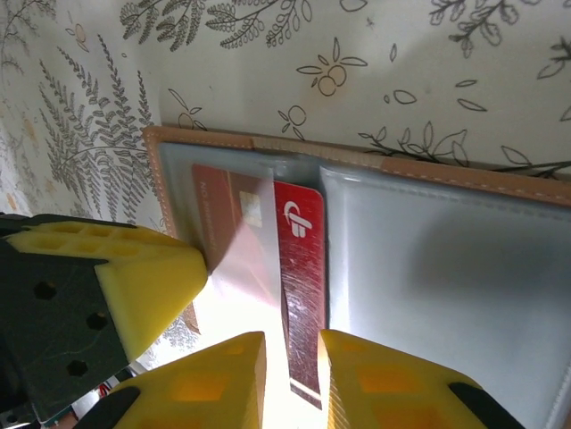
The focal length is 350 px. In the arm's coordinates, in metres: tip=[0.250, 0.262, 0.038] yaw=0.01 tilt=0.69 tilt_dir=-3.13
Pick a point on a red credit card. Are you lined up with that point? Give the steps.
Red credit card: at (298, 203)
Going straight down, the gripper lands at: (335, 305)
Offset right in the picture ≈ -0.013 m
Offset up in the picture ≈ 0.032 m
Picture right, in the arm's axes = (cos(yaw), sin(yaw)) = (cos(0.01), sin(0.01)) = (1.000, 0.010)
Picture up, in the arm's axes = (-sin(yaw), cos(yaw)) = (-0.010, 1.000)
Move = offset right * picture right + offset up * picture up = -0.013 * (1.000, 0.010) + 0.032 * (-0.010, 1.000) = (-0.013, 0.032) m
Goal = tip + move = (0.250, 0.262) + (-0.013, 0.032) = (0.237, 0.294) m
Length of the move = sqrt((-0.013)^2 + 0.032^2) = 0.035 m
Lined up (within 0.02 m)? 0.035 >= 0.02, so no
